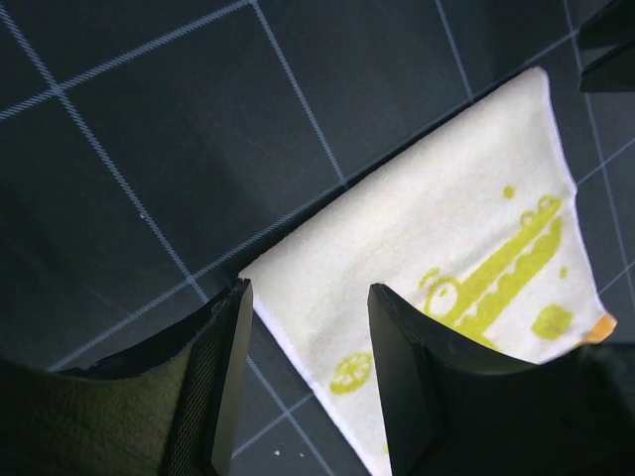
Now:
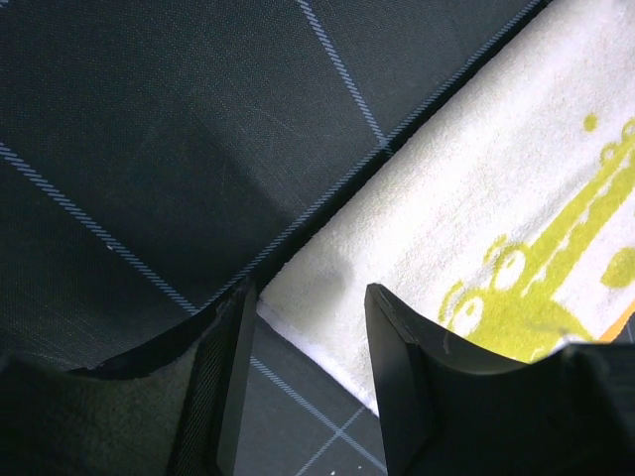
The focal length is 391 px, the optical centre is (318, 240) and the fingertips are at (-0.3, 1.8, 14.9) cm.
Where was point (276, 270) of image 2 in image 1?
[253, 257]
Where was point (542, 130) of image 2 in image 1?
[468, 191]
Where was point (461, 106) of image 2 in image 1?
[401, 163]
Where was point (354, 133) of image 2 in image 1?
[322, 170]
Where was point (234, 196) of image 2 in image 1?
[232, 199]
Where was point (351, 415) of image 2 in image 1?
[299, 399]
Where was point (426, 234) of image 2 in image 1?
[370, 253]
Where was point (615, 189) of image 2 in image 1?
[539, 251]
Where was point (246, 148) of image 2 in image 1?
[244, 167]
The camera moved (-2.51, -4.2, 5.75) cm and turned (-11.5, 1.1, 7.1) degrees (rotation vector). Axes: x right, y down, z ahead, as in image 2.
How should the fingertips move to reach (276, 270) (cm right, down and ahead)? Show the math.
Match in image 1: (253, 257)
Lens distortion: small
Corrected for the turn = (253, 257) rotated by (11.5, -1.1, -7.1) degrees = (242, 187)
Parallax in y = 187 − 270 = -83 px
Pixels from centre = 187 − 240 = -53 px
Depth = (focal length × move down − pixels from centre × move ahead) ÷ parallax = (391 × (-4.2) − (-53) × 5.75) ÷ (-83) = (-1642.2 − (-304.75)) ÷ (-83) = -1337.45 ÷ (-83) = 16.1 cm
Right of the camera = (x − centre x) × depth ÷ focal length = (276 − 318) × 16.1 ÷ 391 = -1.7 cm
Down from the camera = (y − centre y) × depth ÷ focal length = (270 − 240) × 16.1 ÷ 391 = 1.2 cm
From the fingertips = (right, down, depth) − fingertips = (-1.7, 1.2, 16.1) − (-0.3, 1.8, 14.9) = (-1.4, -0.6, 1.2) cm
Would closing now pinch that exact spot? maybe
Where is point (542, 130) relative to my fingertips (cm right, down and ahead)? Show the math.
Match in image 1: (468, 191)
Lens distortion: small
Corrected for the turn = (468, 191) rotated by (11.5, -1.1, -7.1) degrees = (454, 90)
Parallax in x = 454 − 542 = -88 px
Pixels from centre = 454 − 318 = 136 px
Depth = (focal length × move right − pixels from centre × move ahead) ÷ parallax = (391 × (-2.51) − 136 × 5.75) ÷ (-88) = (-981.41 − 782) ÷ (-88) = -1763.41 ÷ (-88) = 20.0 cm
Right of the camera ≈ 11.6 cm
Down from the camera ≈ -5.7 cm
From the fingertips = (right, down, depth) − fingertips = (11.6, -5.7, 20.0) − (-0.3, 1.8, 14.9) = (11.9, -7.5, 5.1) cm
Would closing now pinch that exact spot? no
